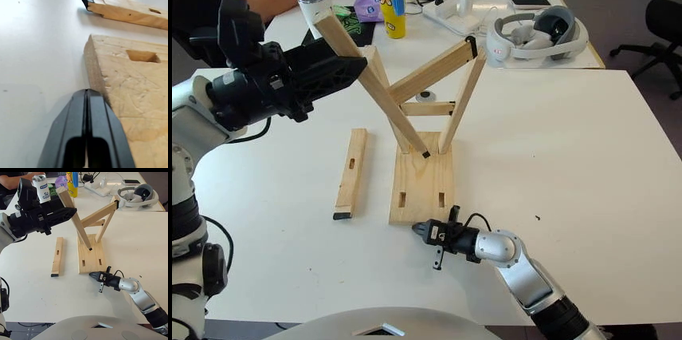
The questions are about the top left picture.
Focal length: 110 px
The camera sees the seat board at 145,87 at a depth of 3.8 inches.
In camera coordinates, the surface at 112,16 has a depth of 7.2 inches.
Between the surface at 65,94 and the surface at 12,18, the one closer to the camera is the surface at 65,94.
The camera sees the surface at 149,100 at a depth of 3.6 inches.
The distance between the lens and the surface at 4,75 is 3.7 inches.
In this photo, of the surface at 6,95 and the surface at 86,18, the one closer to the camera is the surface at 6,95.
